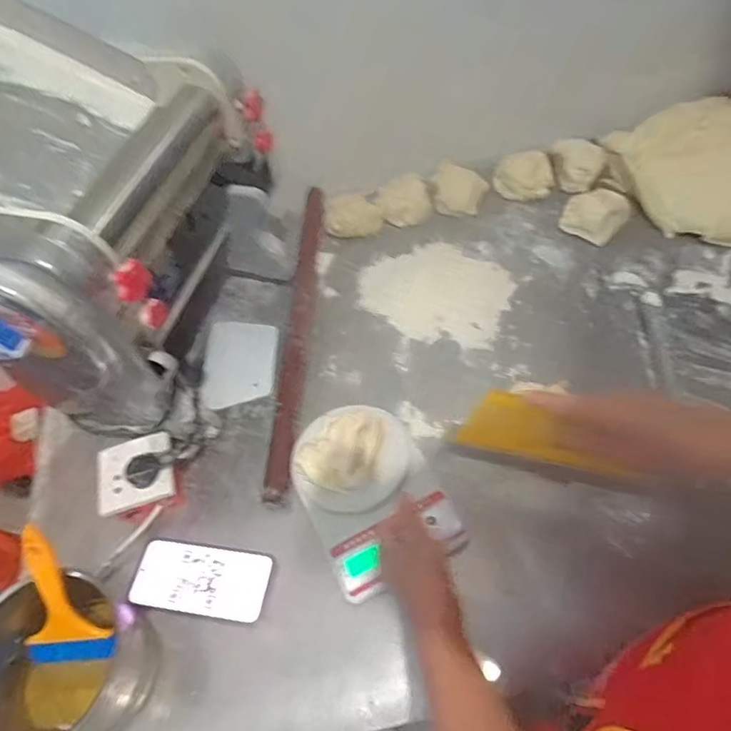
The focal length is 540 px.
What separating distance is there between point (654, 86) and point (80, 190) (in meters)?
0.924

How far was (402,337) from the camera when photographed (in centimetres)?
79.3

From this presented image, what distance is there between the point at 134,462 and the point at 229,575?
0.170m

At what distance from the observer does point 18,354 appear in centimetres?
49.2

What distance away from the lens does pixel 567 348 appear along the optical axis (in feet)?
2.435

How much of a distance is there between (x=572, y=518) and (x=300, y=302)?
1.577 ft

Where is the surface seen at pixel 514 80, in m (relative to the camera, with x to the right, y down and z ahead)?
(0.207, -0.397, 0.754)

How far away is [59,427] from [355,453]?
17.11 inches

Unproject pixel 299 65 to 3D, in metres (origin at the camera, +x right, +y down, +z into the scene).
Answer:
(-0.099, -0.449, 0.809)

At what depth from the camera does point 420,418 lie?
702 mm

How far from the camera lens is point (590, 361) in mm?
726

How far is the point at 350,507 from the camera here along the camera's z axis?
24.29 inches

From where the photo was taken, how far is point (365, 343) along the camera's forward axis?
2.590 feet

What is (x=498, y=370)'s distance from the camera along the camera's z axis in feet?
2.423

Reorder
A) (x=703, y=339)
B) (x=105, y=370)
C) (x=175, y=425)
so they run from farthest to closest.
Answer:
1. (x=703, y=339)
2. (x=175, y=425)
3. (x=105, y=370)

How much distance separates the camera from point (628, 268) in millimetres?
829

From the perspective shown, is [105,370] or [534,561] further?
[534,561]

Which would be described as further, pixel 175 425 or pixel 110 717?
pixel 175 425

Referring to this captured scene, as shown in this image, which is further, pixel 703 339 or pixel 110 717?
pixel 703 339

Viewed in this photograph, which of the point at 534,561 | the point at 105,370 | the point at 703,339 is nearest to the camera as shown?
the point at 105,370

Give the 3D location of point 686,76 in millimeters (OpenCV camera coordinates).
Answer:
(549, -494, 926)

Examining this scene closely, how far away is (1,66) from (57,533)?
542 mm

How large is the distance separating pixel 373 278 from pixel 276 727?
601 mm
